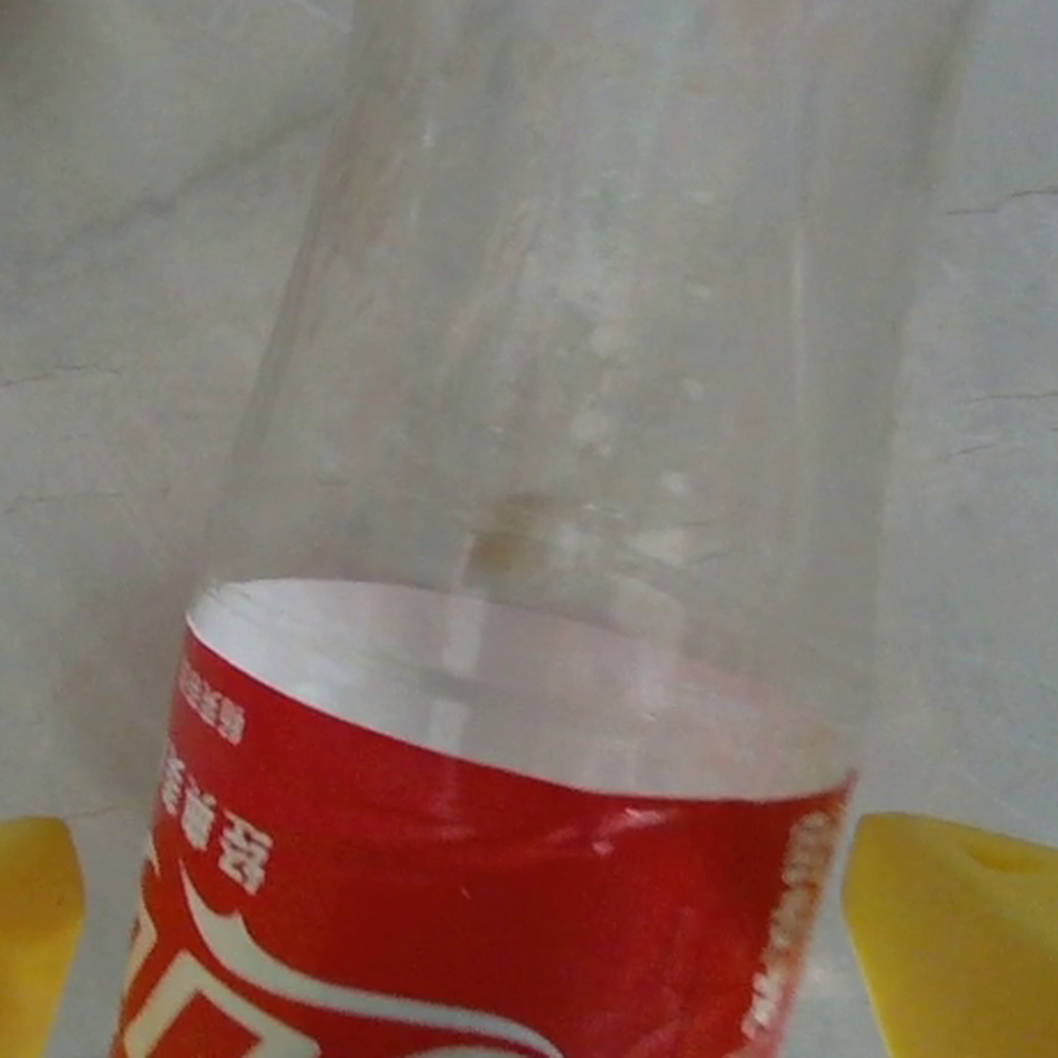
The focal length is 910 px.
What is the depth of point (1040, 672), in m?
0.13
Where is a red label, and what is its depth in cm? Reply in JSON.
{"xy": [366, 900], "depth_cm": 6.0}
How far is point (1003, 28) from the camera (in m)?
0.12
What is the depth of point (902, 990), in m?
0.08
